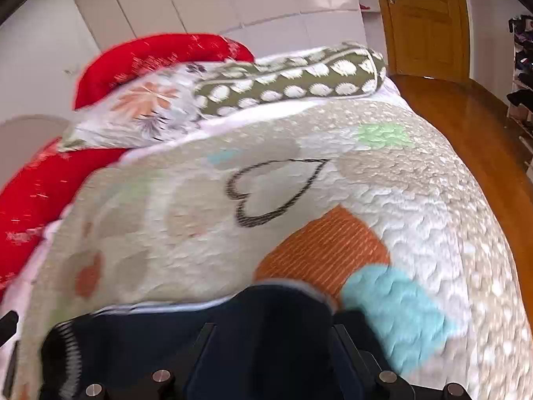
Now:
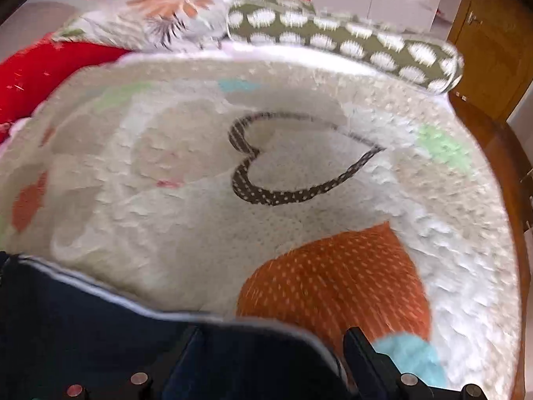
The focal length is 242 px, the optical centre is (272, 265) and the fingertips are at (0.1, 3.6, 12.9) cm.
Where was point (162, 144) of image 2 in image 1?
[183, 211]
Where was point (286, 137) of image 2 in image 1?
[262, 179]
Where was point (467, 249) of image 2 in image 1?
[412, 196]
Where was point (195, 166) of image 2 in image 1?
[210, 218]
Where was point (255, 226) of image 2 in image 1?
[255, 240]
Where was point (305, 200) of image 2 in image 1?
[282, 213]
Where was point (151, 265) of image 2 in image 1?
[196, 282]
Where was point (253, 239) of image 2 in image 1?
[256, 246]
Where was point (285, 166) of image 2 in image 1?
[266, 197]
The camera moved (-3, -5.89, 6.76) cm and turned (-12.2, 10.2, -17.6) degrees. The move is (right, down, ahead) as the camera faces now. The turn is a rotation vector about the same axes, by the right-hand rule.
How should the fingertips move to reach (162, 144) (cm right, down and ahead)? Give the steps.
In image 1: (183, 211)
Lens distortion: too large to triangulate
Estimated depth ≈ 18.0 cm
Right of the camera ≈ -9.9 cm
Down from the camera ≈ -10.8 cm
Offset = (right, down, depth) - fingertips = (-9.9, -10.8, 18.0) - (0.1, 3.6, 12.9) = (-10.0, -14.4, 5.1) cm
Between the fingers? no
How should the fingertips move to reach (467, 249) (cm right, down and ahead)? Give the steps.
In image 1: (412, 196)
Lens distortion: too large to triangulate
Estimated depth ≈ 14.3 cm
Right of the camera ≈ 15.2 cm
Down from the camera ≈ -1.2 cm
Offset = (right, down, depth) - fingertips = (15.2, -1.2, 14.3) - (0.1, 3.6, 12.9) = (15.1, -4.8, 1.4) cm
Between the fingers? no
